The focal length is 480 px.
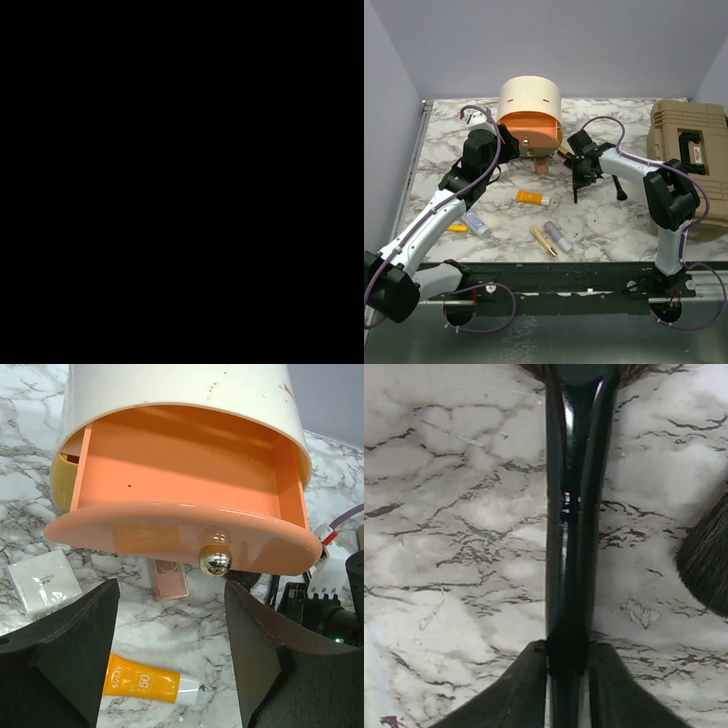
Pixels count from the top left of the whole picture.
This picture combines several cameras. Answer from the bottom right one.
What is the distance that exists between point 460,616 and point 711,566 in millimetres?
84

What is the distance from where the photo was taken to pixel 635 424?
12.4 cm

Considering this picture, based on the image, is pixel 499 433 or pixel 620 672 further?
pixel 499 433

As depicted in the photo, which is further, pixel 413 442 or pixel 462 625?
pixel 462 625

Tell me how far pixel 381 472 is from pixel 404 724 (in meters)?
0.105

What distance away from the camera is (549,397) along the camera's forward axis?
0.113m

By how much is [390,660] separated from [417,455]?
0.264ft

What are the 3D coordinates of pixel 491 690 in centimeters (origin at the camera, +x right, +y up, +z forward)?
(-1.2, -3.1, 10.3)

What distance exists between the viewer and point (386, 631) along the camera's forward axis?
0.175 meters

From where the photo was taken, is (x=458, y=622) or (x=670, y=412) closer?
(x=670, y=412)

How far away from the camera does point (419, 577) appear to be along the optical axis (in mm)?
161

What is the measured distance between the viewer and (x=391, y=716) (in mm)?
194

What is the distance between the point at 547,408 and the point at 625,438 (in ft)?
0.075

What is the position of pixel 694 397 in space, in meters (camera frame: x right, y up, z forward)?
(0.036, 0.036, 0.118)

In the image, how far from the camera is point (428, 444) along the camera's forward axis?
0.141 meters

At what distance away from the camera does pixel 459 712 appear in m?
0.092

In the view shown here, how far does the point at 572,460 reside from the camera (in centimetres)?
11.6

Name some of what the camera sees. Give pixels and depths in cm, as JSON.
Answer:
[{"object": "thin black brush", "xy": [568, 477], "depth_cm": 11.8}]
